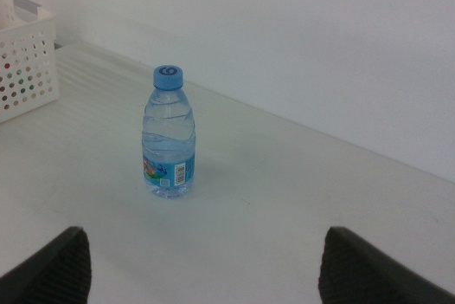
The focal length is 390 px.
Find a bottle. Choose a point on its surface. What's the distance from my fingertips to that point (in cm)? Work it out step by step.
Where the fingertips would meet: pixel (209, 251), depth ~ 11.9 cm
Bottle: pixel (169, 125), depth ~ 42.8 cm
Forward = object depth - fingertip depth = 42.8 - 11.9 = 30.9 cm
Right of the fingertips ~ -2.7 cm
Down from the fingertips ~ -5.6 cm
Distance = sqrt(forward**2 + right**2 + down**2) = sqrt(30.9**2 + (-2.7)**2 + (-5.6)**2) = 31.5 cm
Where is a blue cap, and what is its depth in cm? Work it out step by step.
Location: (167, 77)
Opposite edges: (154, 77), (182, 77)
Size in pixels = 182 - 154 = 28 px
Physical size ~ 2.9 cm
Distance = focal length * physical size / size in pixels = 390 * 2.9 / 28 = 40.4 cm
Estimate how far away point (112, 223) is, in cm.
46.3
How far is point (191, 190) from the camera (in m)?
0.512
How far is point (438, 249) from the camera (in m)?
0.446
